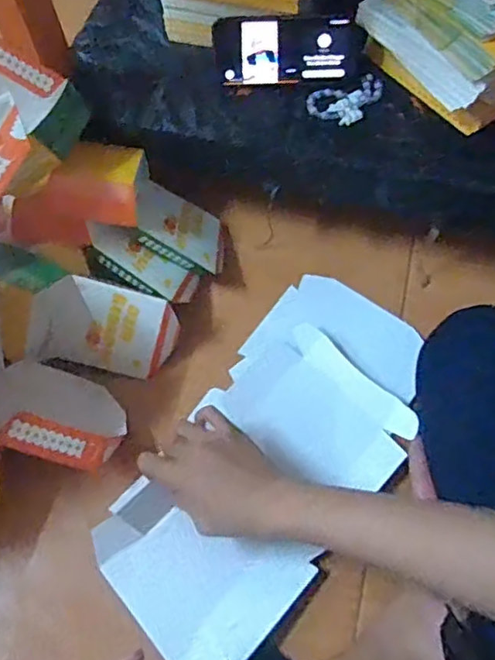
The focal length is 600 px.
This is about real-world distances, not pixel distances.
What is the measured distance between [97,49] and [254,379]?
445 mm

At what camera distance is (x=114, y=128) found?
66.4 centimetres

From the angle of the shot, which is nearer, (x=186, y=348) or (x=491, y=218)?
(x=491, y=218)

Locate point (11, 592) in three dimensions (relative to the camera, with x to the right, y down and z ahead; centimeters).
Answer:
(-22.2, 23.7, 61.7)

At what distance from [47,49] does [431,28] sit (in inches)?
15.83

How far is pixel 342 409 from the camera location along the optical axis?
674 millimetres

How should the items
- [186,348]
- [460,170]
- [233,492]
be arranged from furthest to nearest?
[186,348] > [460,170] > [233,492]

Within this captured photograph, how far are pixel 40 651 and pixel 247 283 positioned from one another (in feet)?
1.352

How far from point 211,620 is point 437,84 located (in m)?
0.557

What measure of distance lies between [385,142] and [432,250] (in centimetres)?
14.0

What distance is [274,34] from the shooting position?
627 millimetres

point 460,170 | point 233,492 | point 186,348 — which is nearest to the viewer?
point 233,492

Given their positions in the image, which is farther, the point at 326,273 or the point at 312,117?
the point at 326,273

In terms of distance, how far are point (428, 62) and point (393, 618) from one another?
0.525m

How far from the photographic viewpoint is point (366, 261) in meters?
0.730

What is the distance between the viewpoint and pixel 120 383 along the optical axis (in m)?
0.683

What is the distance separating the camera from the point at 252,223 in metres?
0.767

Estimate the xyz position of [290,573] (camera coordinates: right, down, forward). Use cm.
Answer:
(3.6, 20.9, 59.9)

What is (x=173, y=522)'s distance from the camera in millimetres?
622

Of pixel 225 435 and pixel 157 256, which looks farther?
pixel 157 256

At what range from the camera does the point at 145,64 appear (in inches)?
26.56

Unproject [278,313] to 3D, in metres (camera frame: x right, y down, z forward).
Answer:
(0.034, -0.024, 0.711)

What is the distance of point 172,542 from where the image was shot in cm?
61.6
